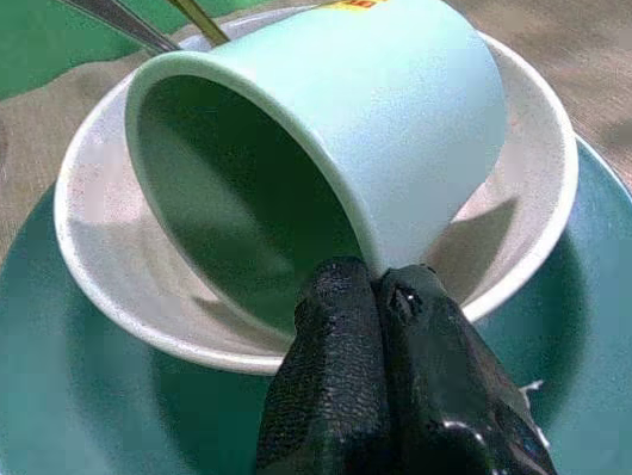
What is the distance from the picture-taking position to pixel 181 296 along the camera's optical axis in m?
0.151

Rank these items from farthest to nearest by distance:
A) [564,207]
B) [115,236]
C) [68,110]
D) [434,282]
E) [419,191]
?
[68,110] > [115,236] > [564,207] > [419,191] > [434,282]

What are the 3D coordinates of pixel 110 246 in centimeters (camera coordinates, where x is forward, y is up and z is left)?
(15.0, -0.3, 6.2)

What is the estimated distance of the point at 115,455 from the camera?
0.143 meters

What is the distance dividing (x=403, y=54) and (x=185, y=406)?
124mm

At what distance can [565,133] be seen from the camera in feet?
0.458

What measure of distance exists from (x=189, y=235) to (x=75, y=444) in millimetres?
69

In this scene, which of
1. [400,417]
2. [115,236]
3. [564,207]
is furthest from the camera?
[115,236]

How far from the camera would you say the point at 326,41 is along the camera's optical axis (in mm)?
107

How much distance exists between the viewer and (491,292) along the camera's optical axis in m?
0.121

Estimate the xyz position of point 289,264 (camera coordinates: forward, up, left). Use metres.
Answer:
(0.154, -0.008, 0.008)

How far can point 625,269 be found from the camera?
0.154 metres

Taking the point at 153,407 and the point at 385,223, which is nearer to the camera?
the point at 385,223

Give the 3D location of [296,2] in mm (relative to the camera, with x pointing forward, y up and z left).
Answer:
(317, 153, 13)

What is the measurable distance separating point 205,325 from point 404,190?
0.245 feet

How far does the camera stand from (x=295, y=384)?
6.5cm

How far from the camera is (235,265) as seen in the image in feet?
0.498

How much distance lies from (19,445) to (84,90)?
8.07 inches

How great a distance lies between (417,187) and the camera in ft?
0.344

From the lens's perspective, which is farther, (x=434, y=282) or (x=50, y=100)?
(x=50, y=100)

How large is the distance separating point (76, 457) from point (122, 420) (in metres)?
0.015

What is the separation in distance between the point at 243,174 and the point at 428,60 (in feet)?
0.205

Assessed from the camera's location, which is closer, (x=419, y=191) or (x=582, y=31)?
(x=419, y=191)
